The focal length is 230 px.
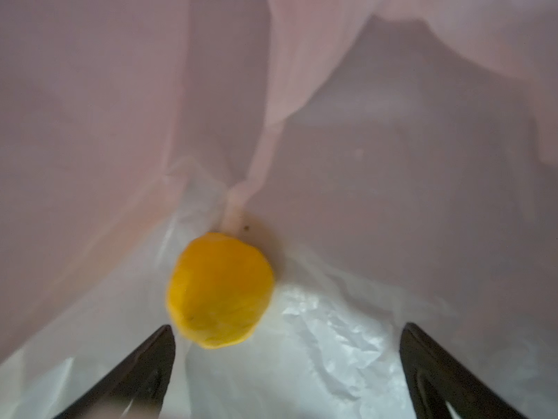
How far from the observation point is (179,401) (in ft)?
0.604

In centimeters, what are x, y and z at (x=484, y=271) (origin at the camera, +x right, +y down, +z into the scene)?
(8.5, 2.4, 9.6)

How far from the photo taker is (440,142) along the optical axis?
99 millimetres

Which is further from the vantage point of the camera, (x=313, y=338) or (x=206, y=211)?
(x=206, y=211)

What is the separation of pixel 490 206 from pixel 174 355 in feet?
0.462

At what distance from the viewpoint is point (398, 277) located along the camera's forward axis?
110mm

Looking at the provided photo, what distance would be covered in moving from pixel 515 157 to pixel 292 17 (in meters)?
0.121

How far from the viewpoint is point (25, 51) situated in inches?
10.43

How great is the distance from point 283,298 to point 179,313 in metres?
0.056

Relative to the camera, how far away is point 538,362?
90mm

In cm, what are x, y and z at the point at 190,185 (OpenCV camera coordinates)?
(-6.1, -1.6, 16.6)

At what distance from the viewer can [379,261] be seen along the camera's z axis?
4.48 inches

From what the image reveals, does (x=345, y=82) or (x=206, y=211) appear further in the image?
(x=206, y=211)

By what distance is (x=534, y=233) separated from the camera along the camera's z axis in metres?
0.088

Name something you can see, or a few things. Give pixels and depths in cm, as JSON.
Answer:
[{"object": "yellow lemon", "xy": [219, 293], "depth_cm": 11.7}]

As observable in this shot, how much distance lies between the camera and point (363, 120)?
0.112 meters

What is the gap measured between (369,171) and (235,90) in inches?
3.64
